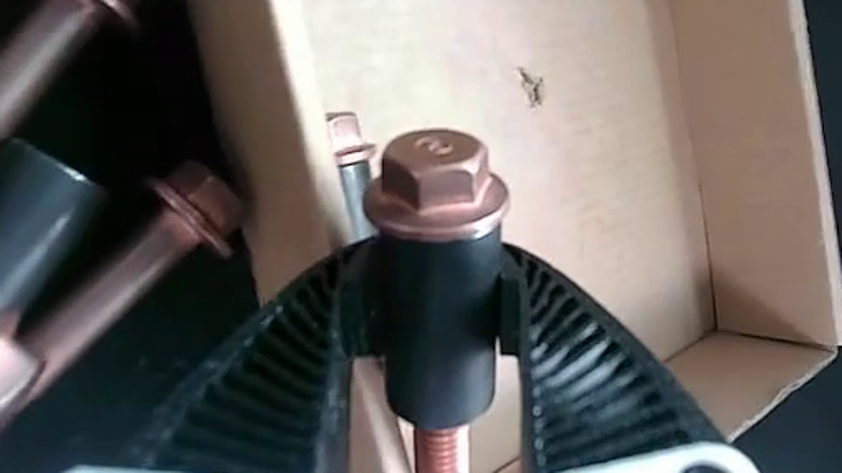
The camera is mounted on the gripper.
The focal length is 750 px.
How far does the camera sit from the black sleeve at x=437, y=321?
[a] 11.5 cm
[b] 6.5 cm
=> a
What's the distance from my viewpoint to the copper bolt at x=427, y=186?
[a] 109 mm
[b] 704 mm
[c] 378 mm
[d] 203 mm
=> a
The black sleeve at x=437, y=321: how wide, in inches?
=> 0.8 in
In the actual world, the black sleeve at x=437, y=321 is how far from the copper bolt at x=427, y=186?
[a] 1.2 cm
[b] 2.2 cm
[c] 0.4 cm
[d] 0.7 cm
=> b
